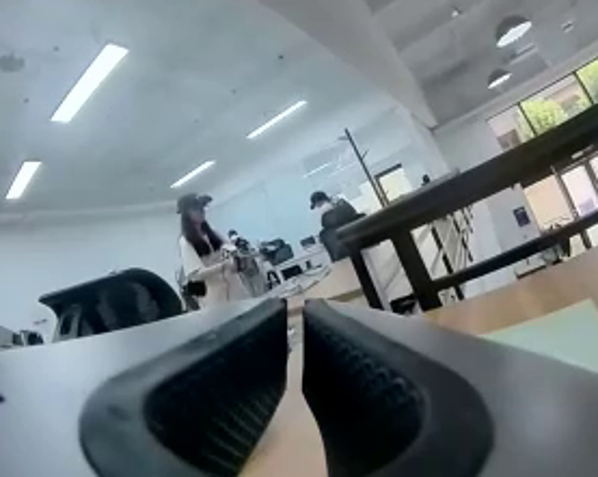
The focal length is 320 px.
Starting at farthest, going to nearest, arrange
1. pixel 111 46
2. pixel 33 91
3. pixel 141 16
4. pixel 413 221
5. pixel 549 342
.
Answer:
pixel 33 91, pixel 141 16, pixel 111 46, pixel 413 221, pixel 549 342

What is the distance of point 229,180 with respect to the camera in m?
7.02

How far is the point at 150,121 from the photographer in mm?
4874

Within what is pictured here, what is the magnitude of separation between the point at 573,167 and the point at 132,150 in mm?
9643

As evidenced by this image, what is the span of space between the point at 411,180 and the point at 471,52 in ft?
10.98

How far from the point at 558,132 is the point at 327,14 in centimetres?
158.2

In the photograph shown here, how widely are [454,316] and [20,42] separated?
3.98 meters

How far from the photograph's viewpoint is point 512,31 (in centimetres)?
295.2

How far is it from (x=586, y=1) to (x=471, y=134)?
3983mm

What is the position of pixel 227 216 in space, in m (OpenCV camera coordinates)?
(-1.546, -0.436, 7.083)

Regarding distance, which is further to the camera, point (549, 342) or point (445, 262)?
point (445, 262)

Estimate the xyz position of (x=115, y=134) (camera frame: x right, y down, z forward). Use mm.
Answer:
(-3081, -1582, 4826)

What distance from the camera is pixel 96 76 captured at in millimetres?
2205

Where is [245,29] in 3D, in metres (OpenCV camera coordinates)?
(-0.707, -2.611, 3.526)

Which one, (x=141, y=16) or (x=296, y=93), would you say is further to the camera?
(x=296, y=93)

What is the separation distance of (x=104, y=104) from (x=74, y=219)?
9.581 feet

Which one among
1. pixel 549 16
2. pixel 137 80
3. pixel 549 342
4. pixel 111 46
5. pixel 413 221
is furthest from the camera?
pixel 549 16

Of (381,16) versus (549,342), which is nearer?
(549,342)

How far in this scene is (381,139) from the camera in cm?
674.1

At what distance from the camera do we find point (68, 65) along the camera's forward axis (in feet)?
9.46

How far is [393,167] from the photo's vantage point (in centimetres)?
741.1

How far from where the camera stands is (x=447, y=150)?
7.17m

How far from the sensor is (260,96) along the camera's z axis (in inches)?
213.97
